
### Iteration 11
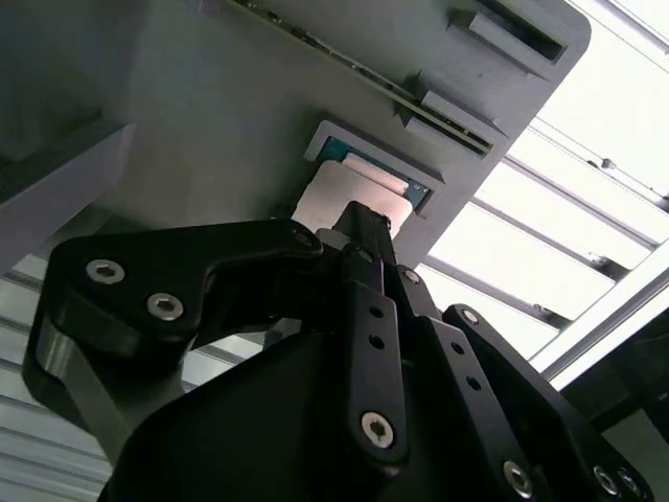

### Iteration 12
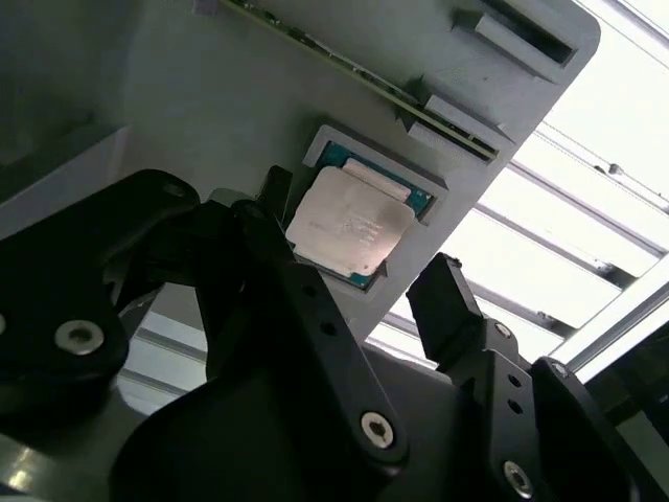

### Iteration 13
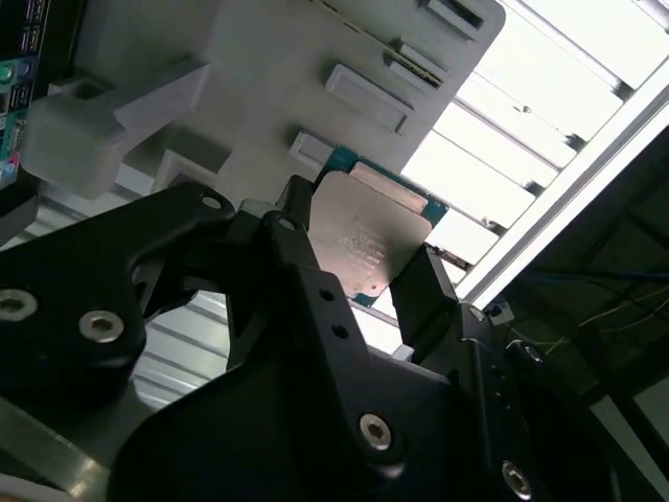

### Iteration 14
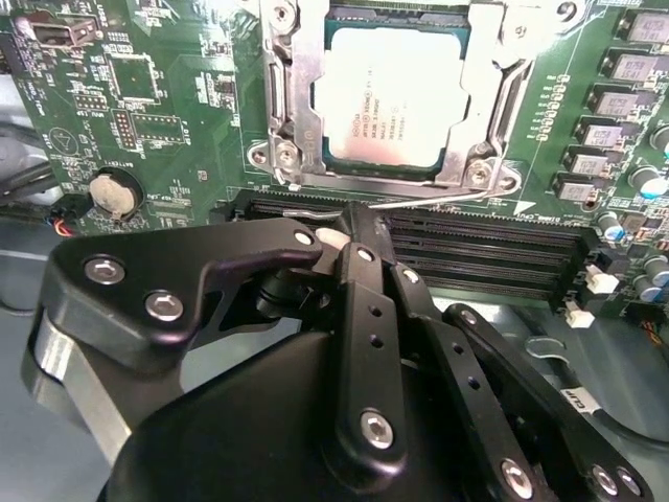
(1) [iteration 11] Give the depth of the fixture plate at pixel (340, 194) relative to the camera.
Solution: 6.6 inches
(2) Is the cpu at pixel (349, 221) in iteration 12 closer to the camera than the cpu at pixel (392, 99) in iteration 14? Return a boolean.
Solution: false
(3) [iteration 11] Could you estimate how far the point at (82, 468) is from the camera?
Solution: 12.9 inches
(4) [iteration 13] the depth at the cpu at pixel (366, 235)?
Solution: 5.7 inches
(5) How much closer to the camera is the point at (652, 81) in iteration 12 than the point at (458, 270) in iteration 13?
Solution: 7.3 inches
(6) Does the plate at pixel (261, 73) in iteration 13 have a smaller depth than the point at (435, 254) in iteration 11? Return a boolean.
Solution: false
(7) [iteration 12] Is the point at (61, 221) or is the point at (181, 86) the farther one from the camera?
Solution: the point at (181, 86)
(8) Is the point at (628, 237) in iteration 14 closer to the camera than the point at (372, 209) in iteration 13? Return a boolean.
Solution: false
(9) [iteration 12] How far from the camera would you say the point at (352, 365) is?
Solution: 2.8 inches
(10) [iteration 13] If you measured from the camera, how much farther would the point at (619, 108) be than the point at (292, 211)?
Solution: 6.0 inches
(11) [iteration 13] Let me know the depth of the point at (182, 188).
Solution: 4.0 inches
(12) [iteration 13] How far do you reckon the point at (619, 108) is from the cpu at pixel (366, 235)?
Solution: 9.3 inches
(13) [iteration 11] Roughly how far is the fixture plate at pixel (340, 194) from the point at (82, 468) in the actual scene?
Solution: 12.8 inches
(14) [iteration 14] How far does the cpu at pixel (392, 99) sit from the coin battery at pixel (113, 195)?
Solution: 5.0 inches
